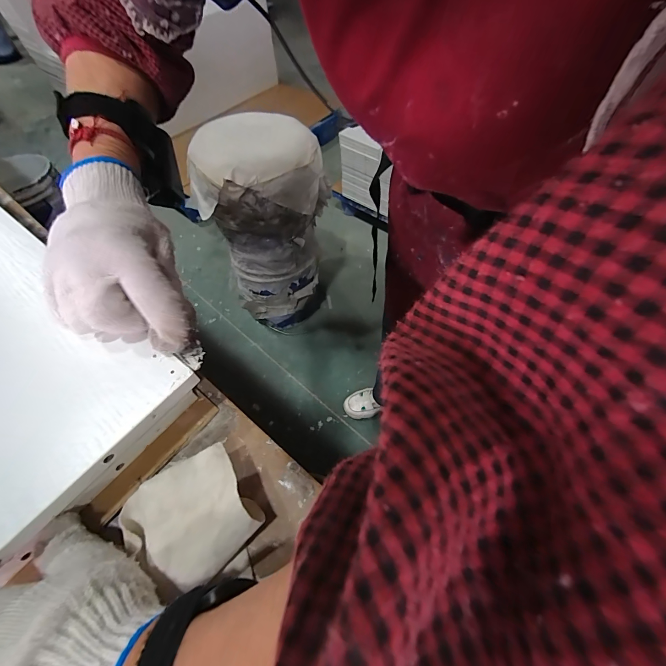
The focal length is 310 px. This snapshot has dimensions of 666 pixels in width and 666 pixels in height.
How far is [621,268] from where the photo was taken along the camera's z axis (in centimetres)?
3.6

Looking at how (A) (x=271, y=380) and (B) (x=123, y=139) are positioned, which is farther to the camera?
(A) (x=271, y=380)

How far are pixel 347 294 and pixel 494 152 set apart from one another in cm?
115.7

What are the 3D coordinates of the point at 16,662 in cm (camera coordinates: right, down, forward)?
(-12.4, 13.0, 12.4)

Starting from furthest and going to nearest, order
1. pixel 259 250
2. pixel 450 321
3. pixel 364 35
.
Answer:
1. pixel 259 250
2. pixel 364 35
3. pixel 450 321

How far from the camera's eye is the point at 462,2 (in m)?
0.117

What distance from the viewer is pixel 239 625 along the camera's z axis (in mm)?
91

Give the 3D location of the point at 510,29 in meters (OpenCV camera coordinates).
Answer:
(0.064, -0.109, 0.112)

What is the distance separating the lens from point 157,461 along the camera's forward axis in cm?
22.7

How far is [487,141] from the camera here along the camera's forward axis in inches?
5.72

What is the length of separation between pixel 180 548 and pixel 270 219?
767mm

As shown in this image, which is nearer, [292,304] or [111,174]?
[111,174]

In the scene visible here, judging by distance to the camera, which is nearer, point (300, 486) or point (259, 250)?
point (300, 486)

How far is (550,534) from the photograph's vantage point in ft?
0.145

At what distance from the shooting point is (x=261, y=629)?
0.270ft

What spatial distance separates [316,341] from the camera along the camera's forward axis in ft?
3.951

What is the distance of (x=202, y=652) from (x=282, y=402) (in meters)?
1.015

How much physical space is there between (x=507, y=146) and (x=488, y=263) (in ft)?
0.419

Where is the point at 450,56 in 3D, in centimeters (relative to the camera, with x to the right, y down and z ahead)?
(4.8, -11.3, 12.8)

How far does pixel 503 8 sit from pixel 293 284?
985 mm

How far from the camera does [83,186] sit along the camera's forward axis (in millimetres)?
224

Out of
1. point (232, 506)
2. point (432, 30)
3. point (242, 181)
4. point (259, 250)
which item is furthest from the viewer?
point (259, 250)

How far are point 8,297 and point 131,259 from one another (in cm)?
159.2
